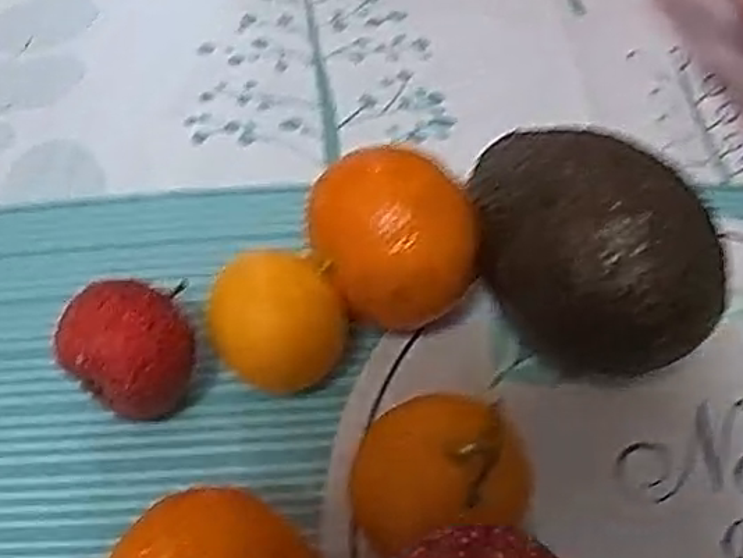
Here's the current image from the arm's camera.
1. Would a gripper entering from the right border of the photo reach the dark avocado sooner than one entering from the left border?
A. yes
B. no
A
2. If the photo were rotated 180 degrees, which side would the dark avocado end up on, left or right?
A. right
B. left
B
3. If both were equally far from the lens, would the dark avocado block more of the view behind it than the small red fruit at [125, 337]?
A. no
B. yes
B
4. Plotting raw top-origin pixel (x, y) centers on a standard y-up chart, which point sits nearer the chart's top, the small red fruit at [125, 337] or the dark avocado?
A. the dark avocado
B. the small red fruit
B
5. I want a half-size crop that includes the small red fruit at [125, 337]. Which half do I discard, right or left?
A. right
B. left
A
